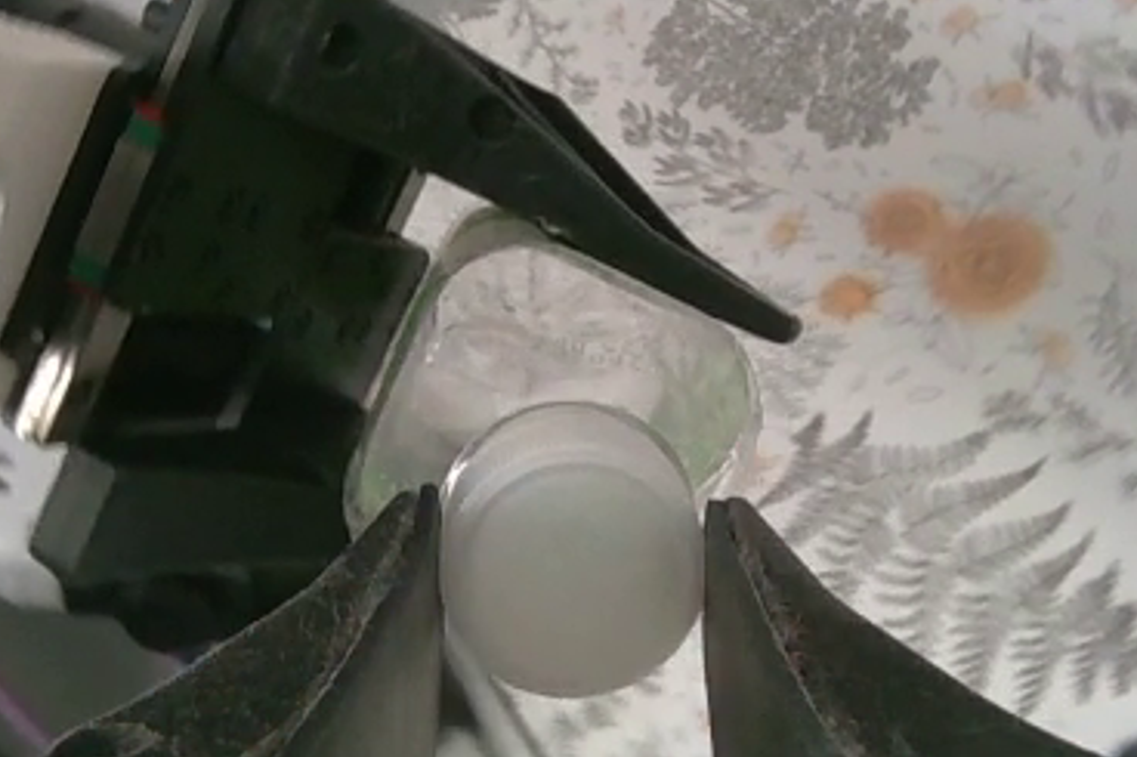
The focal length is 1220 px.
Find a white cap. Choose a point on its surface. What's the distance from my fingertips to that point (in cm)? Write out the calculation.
Where the fingertips would meet: pixel (578, 519), depth ≈ 14.9 cm
White cap: pixel (570, 508), depth ≈ 14.0 cm
Forward = object depth - fingertip depth = 14.0 - 14.9 = -0.9 cm
Right of the fingertips ≈ -0.1 cm
Down from the fingertips ≈ -0.2 cm
Total distance = √(forward² + right² + down²) = √((-0.9)² + (-0.1)² + (-0.2)²) = 0.9 cm
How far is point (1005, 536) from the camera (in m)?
0.421
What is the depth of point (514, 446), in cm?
14.3
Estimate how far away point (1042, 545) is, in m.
0.414
